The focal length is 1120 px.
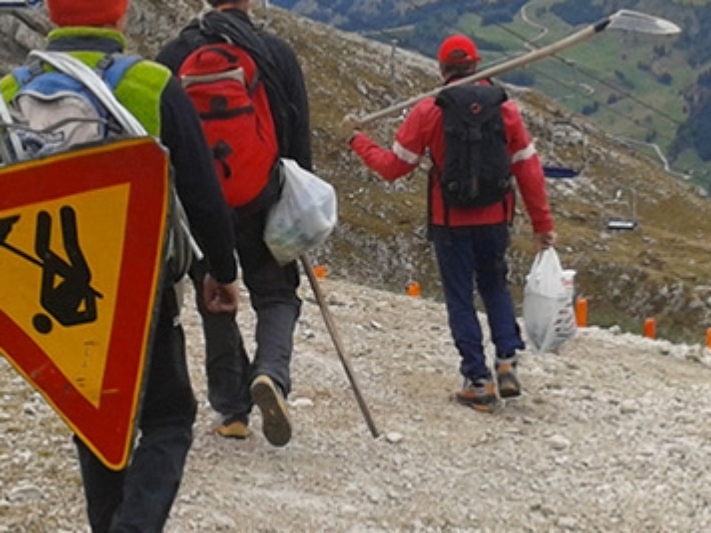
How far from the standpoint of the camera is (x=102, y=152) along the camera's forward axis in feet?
15.2

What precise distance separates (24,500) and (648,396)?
21.8 feet

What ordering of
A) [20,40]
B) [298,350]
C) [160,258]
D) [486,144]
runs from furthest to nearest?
[20,40] > [298,350] > [486,144] > [160,258]

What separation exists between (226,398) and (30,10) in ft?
135

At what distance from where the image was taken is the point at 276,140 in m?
7.53

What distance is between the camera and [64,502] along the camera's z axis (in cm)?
703

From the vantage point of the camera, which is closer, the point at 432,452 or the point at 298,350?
the point at 432,452

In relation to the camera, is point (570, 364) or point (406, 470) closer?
point (406, 470)

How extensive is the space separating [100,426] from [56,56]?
5.38 feet

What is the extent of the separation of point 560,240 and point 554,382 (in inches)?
2225

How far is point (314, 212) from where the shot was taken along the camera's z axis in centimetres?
748

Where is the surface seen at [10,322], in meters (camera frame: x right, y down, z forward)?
(-1.43, 0.22, 4.94)

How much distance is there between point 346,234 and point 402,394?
4526 centimetres

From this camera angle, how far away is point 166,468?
5.54 metres

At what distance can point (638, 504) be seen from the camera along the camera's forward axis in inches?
323

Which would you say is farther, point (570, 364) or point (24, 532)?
point (570, 364)

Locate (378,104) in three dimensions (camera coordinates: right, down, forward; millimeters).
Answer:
(1457, -10163, 70334)

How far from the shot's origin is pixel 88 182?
472 centimetres

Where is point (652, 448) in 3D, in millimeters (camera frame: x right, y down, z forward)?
(2501, 1534, 9408)

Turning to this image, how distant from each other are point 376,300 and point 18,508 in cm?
956

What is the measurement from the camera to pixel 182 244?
5312 mm

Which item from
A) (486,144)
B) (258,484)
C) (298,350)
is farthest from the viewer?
(298,350)

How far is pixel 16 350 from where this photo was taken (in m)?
4.96
